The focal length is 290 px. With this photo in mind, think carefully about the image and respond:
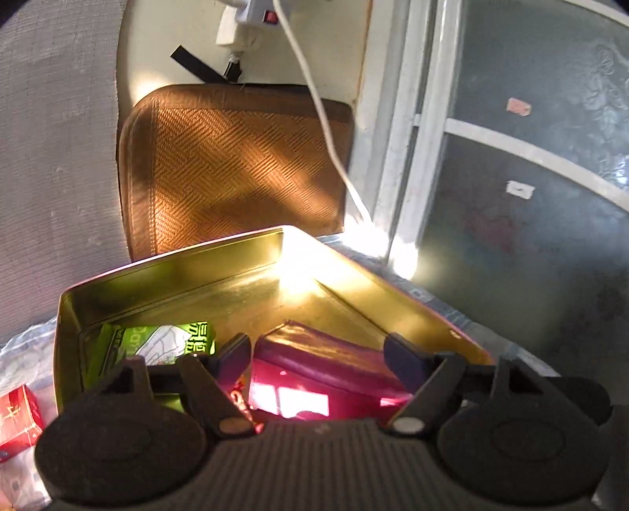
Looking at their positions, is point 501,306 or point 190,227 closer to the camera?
point 190,227

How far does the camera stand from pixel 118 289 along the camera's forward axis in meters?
0.265

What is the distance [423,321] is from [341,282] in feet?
0.385

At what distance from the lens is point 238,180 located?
0.337 meters

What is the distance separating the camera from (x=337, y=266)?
345 mm

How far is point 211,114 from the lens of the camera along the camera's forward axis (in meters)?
0.270

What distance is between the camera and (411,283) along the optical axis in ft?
1.393

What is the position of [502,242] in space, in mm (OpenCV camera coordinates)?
(270, -40, 375)

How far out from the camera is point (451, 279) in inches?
17.98

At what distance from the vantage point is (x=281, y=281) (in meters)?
0.398

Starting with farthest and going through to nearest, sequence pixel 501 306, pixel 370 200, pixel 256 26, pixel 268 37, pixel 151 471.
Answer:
pixel 370 200, pixel 501 306, pixel 268 37, pixel 256 26, pixel 151 471

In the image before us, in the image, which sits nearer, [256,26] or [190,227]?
[256,26]

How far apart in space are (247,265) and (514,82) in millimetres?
458

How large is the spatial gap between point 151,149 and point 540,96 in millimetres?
484

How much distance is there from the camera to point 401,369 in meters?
0.120

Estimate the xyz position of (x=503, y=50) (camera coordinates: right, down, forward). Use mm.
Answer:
(260, -313, 267)

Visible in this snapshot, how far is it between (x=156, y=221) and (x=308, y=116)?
0.793ft

